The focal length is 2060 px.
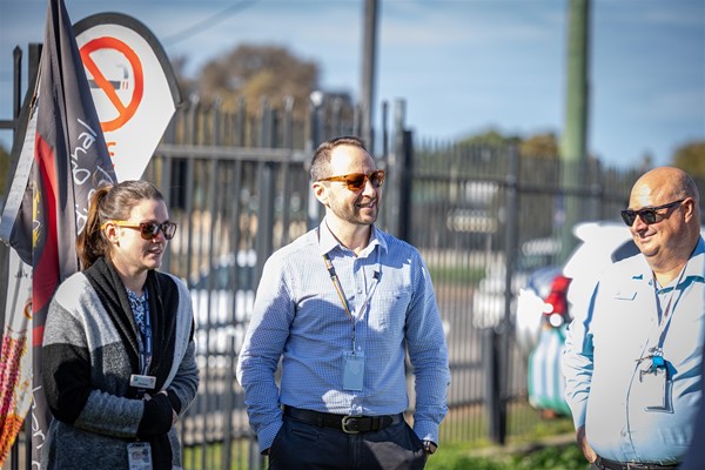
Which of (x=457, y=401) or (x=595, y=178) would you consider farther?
(x=595, y=178)

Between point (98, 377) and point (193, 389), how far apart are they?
0.84 metres

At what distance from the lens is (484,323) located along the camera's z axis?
20125 mm

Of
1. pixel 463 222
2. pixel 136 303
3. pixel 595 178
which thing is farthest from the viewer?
pixel 595 178

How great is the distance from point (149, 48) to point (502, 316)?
1117 cm

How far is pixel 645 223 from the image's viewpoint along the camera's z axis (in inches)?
314

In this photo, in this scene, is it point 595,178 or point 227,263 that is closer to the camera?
point 227,263

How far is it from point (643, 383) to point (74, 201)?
7.82ft

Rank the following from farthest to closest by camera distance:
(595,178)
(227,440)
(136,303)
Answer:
(595,178)
(227,440)
(136,303)

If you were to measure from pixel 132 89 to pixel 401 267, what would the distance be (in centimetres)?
172

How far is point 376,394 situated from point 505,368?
12147mm

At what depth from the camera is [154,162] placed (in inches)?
523

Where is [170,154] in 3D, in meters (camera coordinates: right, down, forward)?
(-1.17, -0.52, 13.32)

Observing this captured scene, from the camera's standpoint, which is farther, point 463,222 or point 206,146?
point 463,222

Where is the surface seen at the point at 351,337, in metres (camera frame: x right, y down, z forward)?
(0.00, 0.40, 8.11)

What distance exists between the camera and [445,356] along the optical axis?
861 cm

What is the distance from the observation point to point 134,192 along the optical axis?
7730 millimetres

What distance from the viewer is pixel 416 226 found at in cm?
1789

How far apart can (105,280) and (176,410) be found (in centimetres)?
58

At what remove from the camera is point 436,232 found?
1842 cm

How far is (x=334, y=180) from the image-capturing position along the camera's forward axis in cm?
829

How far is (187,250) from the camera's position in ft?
44.2

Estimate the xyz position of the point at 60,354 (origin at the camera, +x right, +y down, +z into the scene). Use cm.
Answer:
(-101, 41, 716)
